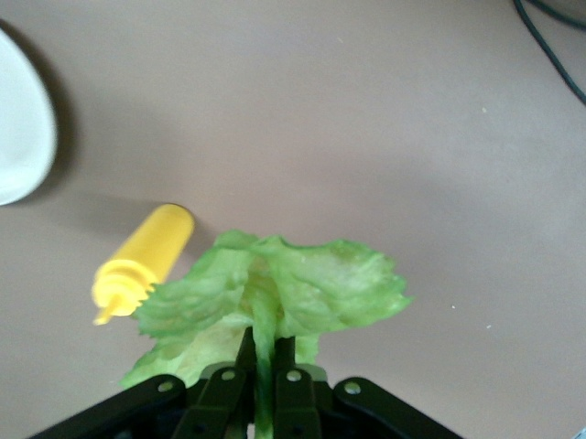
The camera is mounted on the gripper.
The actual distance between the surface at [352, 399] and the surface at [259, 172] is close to thirty centimetres.
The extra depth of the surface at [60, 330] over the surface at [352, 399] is thirty-six centimetres.
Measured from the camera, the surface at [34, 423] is fifty-three centimetres away.
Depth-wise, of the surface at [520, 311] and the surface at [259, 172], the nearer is the surface at [259, 172].
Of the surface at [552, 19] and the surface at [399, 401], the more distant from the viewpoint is the surface at [552, 19].
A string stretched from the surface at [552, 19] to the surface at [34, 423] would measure eighty-two centimetres.
